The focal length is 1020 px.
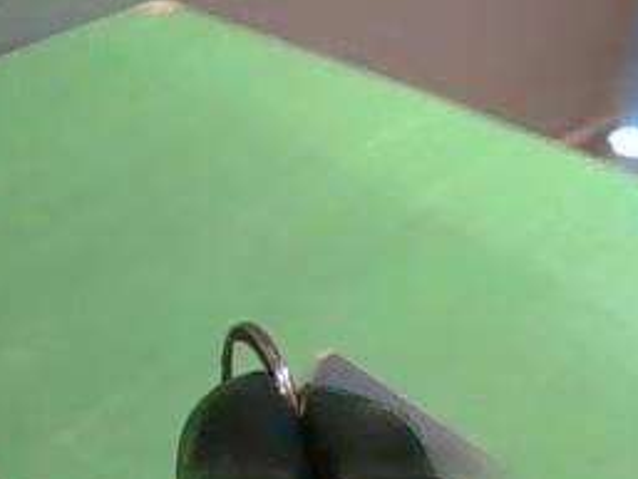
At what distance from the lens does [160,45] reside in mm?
792

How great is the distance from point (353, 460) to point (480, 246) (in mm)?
497

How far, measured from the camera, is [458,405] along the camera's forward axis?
462 millimetres

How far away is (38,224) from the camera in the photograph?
0.564 metres

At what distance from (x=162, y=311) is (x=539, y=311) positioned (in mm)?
191

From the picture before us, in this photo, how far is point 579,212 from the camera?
60.5 centimetres

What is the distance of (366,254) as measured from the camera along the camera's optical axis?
21.92 inches

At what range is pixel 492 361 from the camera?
49.0 centimetres

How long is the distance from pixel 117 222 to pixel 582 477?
0.287 meters

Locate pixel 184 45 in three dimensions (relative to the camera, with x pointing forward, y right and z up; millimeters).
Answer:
(794, -105, 148)

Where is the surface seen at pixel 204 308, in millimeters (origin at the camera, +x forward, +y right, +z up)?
(508, -58, -35)

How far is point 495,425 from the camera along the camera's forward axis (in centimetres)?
45.3

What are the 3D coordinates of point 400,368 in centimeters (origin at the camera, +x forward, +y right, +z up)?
(48.1, 3.8, -6.2)

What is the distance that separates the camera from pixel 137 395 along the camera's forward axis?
451mm

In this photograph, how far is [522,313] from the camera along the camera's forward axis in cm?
52.3

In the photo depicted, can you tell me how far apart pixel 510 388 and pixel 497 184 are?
18.4 cm

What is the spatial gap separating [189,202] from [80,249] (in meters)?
0.076

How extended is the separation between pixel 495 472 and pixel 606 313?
5.28 inches
